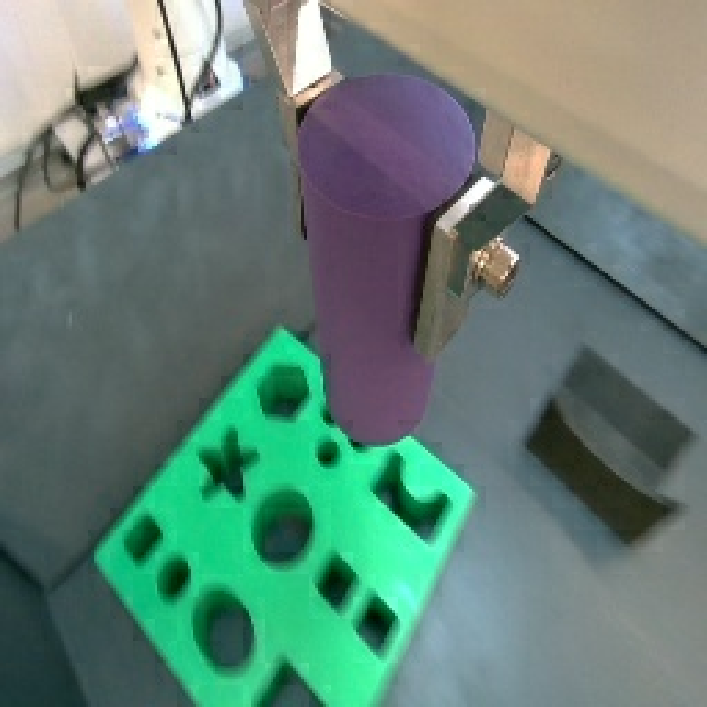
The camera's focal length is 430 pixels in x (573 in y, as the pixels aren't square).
depth check: the surface at (683,611) vs the surface at (548,81), which is farther
The surface at (683,611).
Of the green block @ (277,539) and the surface at (683,401), which lies nearer to the camera?
The green block @ (277,539).
Quick one: the surface at (324,180) nearer the lens than the surface at (20,446)? (yes/no)
Yes.
is the surface at (153,280) behind the surface at (537,227) depth-wise
(yes/no)
No.
